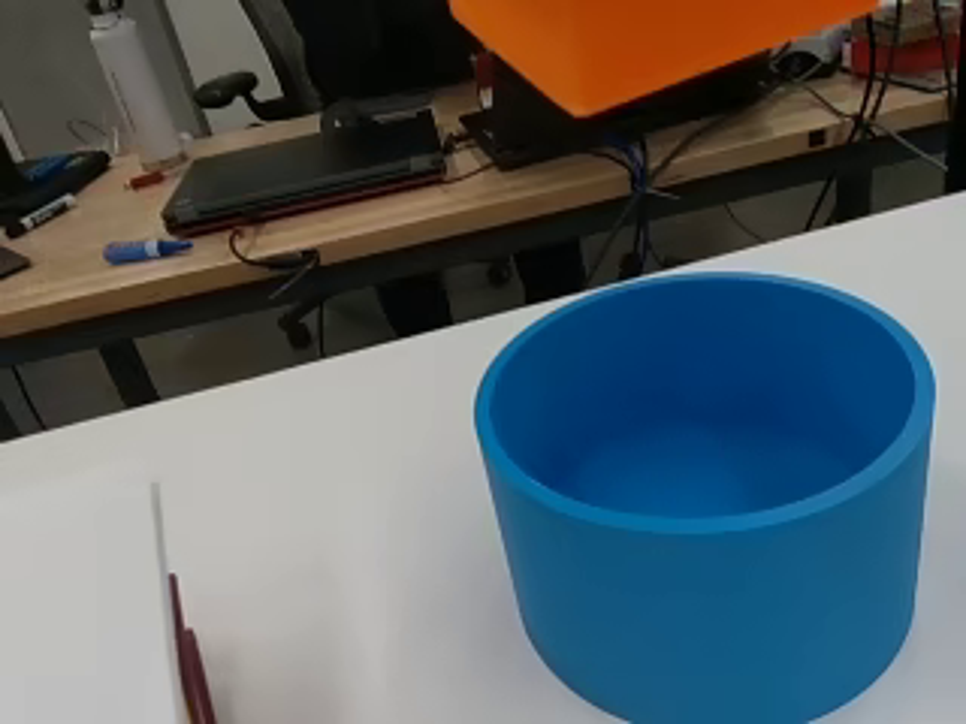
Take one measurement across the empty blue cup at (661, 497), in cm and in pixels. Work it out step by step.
True size ≈ 14.8 cm
Edges: (493, 497), (925, 497)
Size in the image = 925 - 493 = 432 px
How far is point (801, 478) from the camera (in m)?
0.411
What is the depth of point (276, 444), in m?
0.528
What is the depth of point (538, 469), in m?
0.401
